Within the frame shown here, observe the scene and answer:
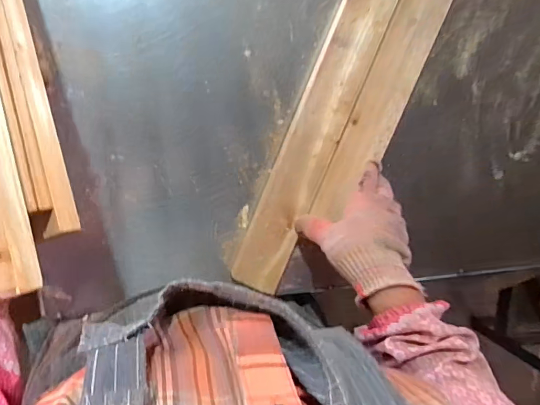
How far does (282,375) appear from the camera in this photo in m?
0.217

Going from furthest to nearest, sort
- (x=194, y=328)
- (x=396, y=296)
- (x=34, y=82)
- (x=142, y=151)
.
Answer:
(x=142, y=151) → (x=396, y=296) → (x=34, y=82) → (x=194, y=328)

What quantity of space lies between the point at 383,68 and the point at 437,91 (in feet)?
0.306

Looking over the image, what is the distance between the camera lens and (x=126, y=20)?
1.472ft

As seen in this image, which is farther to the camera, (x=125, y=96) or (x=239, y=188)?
(x=239, y=188)

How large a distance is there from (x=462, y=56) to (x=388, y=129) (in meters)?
0.150

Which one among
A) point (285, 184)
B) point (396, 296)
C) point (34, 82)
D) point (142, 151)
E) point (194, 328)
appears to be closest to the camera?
point (194, 328)

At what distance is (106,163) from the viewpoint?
46.6 centimetres

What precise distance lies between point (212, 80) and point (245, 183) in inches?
5.22

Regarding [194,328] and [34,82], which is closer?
[194,328]

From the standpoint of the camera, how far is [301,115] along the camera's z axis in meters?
0.514

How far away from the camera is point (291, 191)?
52.4 centimetres

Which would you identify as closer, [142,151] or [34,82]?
[34,82]

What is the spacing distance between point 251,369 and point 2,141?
0.230 m

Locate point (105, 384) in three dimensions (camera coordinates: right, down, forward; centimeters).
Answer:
(-8.3, 9.2, 19.6)

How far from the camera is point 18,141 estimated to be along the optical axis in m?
0.277

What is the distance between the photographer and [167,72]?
0.471m

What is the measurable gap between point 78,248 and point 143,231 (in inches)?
4.33

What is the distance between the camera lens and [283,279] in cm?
55.3

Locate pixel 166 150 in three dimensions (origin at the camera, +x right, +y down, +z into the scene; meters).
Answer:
(-0.127, -0.063, 0.482)

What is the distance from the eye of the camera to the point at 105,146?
0.462 metres

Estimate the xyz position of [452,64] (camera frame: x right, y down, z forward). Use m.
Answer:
(0.230, -0.181, 0.589)

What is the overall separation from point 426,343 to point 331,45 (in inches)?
13.34
